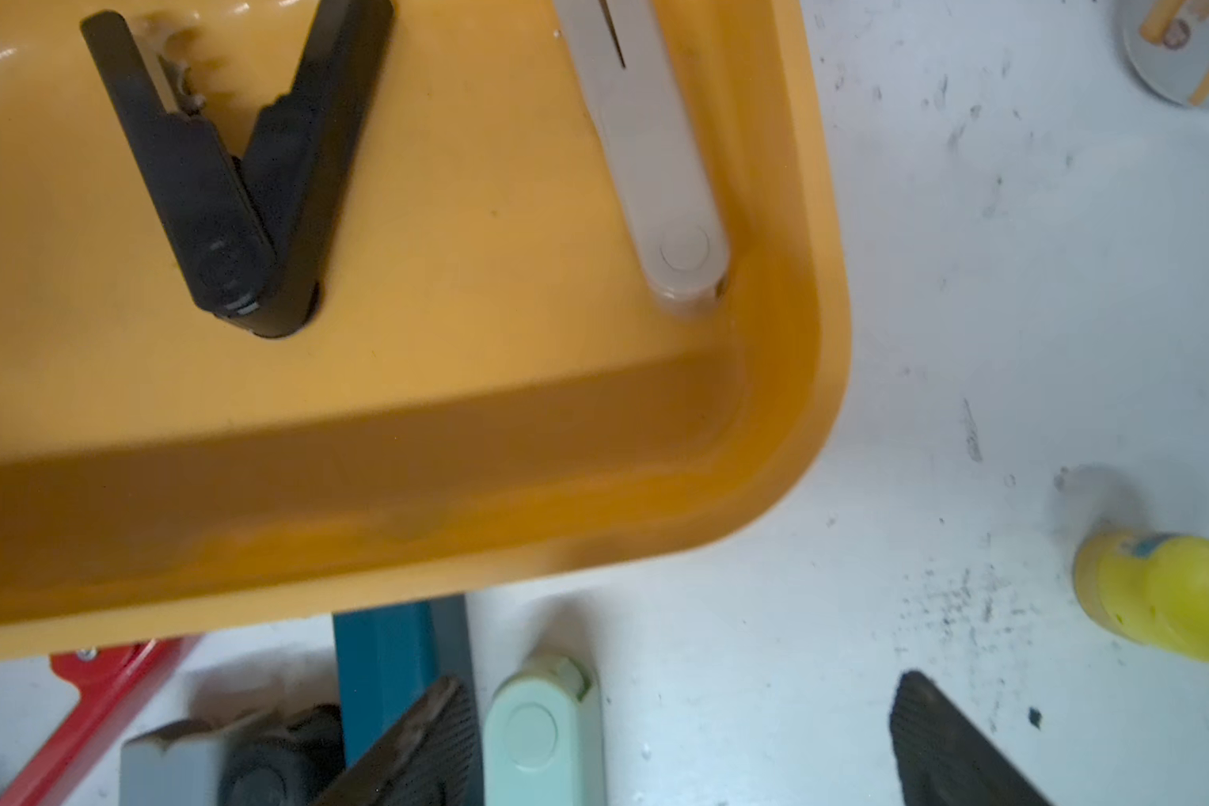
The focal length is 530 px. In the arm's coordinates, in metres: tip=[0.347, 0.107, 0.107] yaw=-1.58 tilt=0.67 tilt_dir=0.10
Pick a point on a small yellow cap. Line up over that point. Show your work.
Small yellow cap: pixel (1169, 594)
Where the gripper would land: (708, 608)
Error right in the image ≈ 0.134 m
Error up in the image ≈ 0.011 m
Image right, in the arm's axes = (cos(yaw), sin(yaw)) = (cos(-1.58), sin(-1.58)) = (-0.009, -1.000)
Image up, in the arm's axes = (-sin(yaw), cos(yaw)) = (1.000, -0.009)
Move = error right × image right + error up × image up = 0.134 × (-0.009, -1.000) + 0.011 × (1.000, -0.009) = (0.010, -0.134) m
Target = tip + move = (0.347, 0.107) + (0.010, -0.134) = (0.357, -0.027) m
Distance to move = √(0.010² + (-0.134)²) = 0.134 m
Lined up to begin with (within 0.02 m)? 0.134 ≥ 0.02, so no
